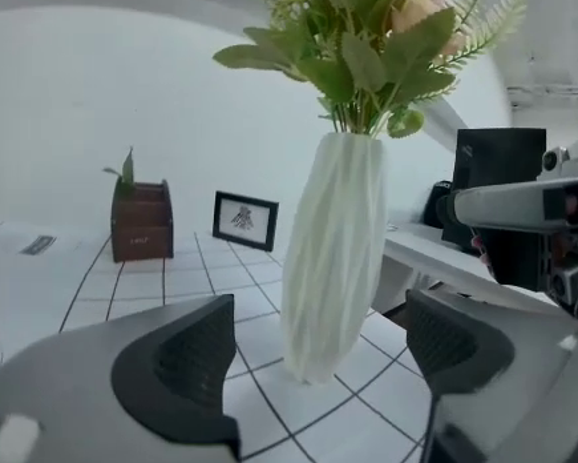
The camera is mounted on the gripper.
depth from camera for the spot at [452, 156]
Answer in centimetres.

117.3 centimeters.

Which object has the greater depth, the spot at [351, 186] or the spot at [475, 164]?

The spot at [475, 164].

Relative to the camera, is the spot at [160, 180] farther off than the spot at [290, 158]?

No.

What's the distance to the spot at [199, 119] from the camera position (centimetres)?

48.6 centimeters.

